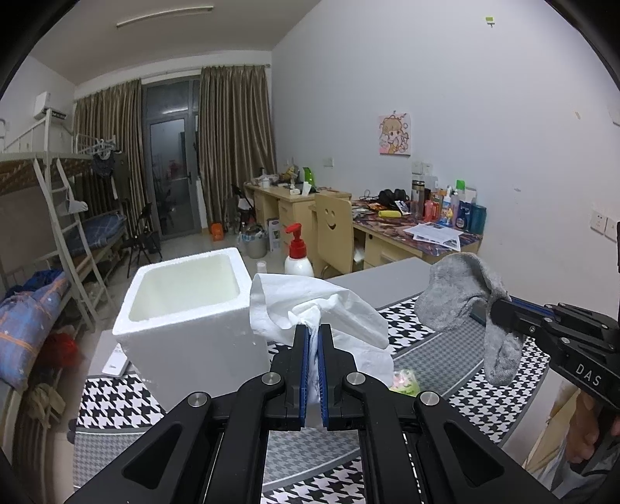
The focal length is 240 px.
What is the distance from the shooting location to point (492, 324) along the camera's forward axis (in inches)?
5.45

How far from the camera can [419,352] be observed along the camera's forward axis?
0.371m

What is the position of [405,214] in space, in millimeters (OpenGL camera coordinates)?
(547, 325, -1295)

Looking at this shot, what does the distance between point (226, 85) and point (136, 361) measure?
401.9 centimetres

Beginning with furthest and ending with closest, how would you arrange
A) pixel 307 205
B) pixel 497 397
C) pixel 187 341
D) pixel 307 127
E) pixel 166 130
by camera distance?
pixel 166 130, pixel 307 127, pixel 307 205, pixel 497 397, pixel 187 341

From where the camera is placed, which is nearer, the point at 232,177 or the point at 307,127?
the point at 307,127

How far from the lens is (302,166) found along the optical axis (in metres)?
2.778

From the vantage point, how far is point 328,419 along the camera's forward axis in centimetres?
6.7

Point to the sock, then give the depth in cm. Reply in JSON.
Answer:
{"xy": [461, 294], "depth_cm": 16.3}

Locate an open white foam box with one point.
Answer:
(186, 306)

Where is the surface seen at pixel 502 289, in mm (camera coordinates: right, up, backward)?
(139, -14, -133)

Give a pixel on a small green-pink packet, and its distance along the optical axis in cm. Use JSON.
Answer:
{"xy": [404, 381], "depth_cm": 30.3}

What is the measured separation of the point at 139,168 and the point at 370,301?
3.761m

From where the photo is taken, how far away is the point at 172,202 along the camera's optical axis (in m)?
3.257

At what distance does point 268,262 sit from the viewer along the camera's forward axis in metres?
2.524

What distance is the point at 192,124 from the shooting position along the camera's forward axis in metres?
2.897

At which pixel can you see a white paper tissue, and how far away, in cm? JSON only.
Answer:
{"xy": [333, 311], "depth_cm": 13.2}

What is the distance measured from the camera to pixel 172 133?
2819 mm

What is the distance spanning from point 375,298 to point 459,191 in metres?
0.994

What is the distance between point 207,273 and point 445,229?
1.104 meters

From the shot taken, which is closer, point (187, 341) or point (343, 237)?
point (187, 341)
